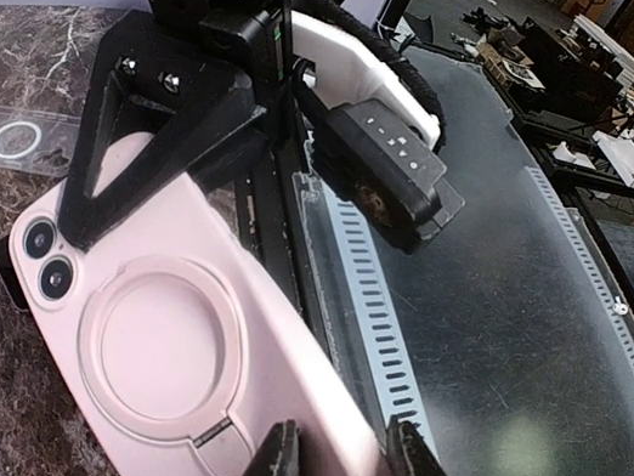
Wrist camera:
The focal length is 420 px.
Q1. distance from camera to point (226, 120)?
A) 0.132 m B) 0.064 m
A1. A

Q2. Is point (56, 428) further back in the scene than point (518, 69)?
A) Yes B) No
A2. B

Q3. What margin of depth does point (594, 9) have over point (16, 45)?
A) 3.946 m B) 1.798 m
A3. A

